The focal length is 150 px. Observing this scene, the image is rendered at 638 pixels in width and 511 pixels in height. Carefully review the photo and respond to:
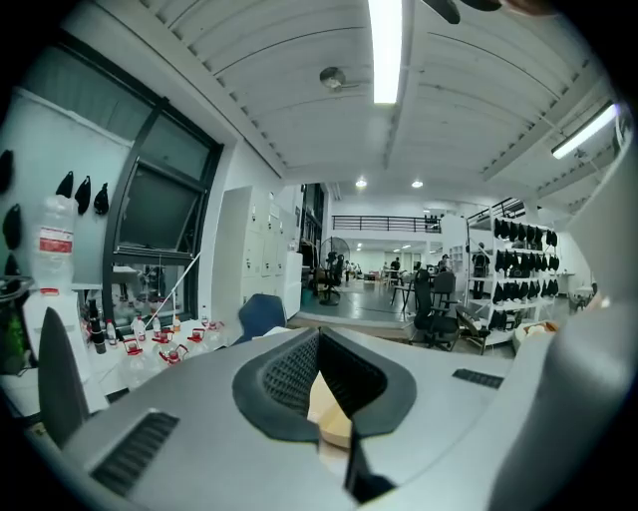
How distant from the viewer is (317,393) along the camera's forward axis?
432 mm

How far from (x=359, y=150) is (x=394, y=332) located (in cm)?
351.0

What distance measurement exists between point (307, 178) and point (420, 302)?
3345 mm

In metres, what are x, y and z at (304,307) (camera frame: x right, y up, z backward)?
(-0.359, -1.263, -3.455)

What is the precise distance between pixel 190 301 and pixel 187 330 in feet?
1.58

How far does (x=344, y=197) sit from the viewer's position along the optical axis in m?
6.02

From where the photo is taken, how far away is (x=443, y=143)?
73.65 inches

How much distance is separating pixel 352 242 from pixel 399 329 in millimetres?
3892

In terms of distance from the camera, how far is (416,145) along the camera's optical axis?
212.0 centimetres

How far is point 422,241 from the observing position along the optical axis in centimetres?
527.1

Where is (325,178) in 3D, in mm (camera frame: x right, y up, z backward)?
(125, 1665, -3072)

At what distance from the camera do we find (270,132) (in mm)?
2132

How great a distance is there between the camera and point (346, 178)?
2.96 meters

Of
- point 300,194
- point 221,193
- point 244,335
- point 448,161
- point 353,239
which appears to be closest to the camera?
point 244,335

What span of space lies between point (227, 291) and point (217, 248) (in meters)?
0.57

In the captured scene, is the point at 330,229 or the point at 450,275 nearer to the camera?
the point at 450,275

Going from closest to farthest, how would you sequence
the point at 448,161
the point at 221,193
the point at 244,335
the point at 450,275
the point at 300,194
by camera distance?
the point at 244,335, the point at 221,193, the point at 448,161, the point at 450,275, the point at 300,194

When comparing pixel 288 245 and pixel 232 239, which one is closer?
pixel 232 239

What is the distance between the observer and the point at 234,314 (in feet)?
5.17

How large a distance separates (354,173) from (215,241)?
2.85 metres

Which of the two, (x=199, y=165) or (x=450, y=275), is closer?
(x=199, y=165)

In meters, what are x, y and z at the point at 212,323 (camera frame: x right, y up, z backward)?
(-1.286, -0.834, -1.503)

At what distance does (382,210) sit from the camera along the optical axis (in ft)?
18.55
